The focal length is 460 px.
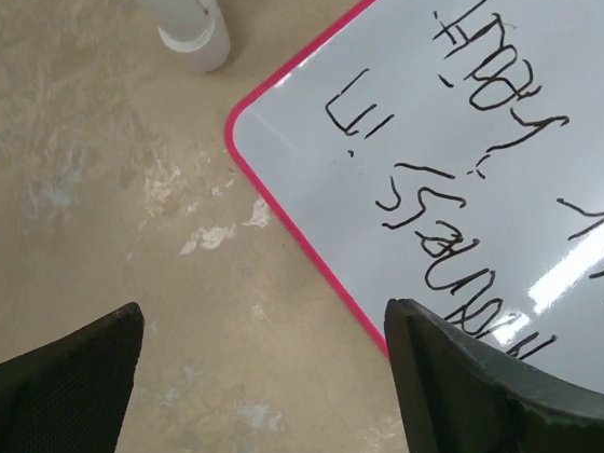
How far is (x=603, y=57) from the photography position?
27.6cm

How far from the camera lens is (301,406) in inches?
11.97

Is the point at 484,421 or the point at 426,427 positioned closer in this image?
the point at 484,421

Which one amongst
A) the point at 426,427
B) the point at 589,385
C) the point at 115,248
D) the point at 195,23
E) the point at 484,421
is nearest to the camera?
the point at 484,421

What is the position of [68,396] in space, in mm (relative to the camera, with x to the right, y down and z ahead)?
(-49, 36, 96)

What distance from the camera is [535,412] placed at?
6.7 centimetres

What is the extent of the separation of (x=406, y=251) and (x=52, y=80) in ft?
0.888

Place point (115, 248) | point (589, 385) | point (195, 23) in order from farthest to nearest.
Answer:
point (115, 248)
point (589, 385)
point (195, 23)

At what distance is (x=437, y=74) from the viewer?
0.943ft

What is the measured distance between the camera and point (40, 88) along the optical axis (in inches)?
12.75

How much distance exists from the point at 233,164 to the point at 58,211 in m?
0.131

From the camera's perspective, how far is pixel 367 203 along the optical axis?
293 mm

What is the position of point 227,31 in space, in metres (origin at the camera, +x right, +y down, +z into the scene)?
(-0.050, -0.129, 0.307)

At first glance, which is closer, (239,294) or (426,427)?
(426,427)

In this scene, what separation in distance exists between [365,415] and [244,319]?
10.0cm

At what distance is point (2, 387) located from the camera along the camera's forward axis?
0.259 ft

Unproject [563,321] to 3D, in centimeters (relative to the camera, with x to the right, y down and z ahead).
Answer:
(15.9, 5.8, 28.1)

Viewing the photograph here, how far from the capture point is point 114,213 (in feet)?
1.043

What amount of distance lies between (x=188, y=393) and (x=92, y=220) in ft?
0.447

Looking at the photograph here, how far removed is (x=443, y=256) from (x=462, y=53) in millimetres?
125

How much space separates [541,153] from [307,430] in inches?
9.02

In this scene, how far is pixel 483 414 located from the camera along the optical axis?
8.5 cm

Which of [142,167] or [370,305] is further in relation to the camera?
[142,167]
